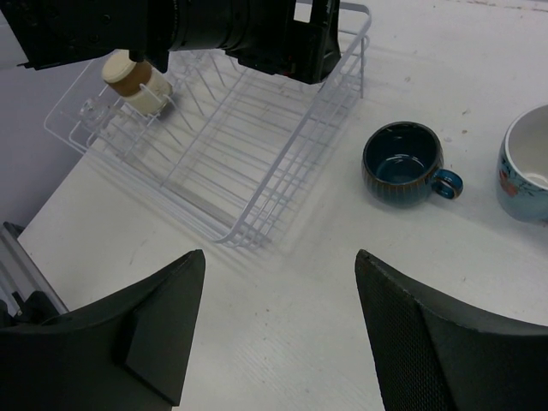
- If we cropped this photo down to only its left half, would the light-blue mug at (x=516, y=181) still be in it?
- no
- For someone facing the lens head-on, which arm, right or left, would have to reach across their body to touch the dark-blue mug at (x=402, y=163)?
- right
- If they were matching objects, which would take up fewer pixels in this wrist-camera shot, the light-blue mug at (x=516, y=181) or the dark-blue mug at (x=402, y=163)?
- the dark-blue mug
- Which side of the dark-blue mug at (x=402, y=163) is the midpoint between the light-blue mug at (x=516, y=181) and the dark-blue mug at (x=402, y=163), left or right?
- right
- Suppose a person claims the light-blue mug at (x=516, y=181) is farther from the lens than the dark-blue mug at (x=402, y=163). Is that person wrong or right?
- wrong
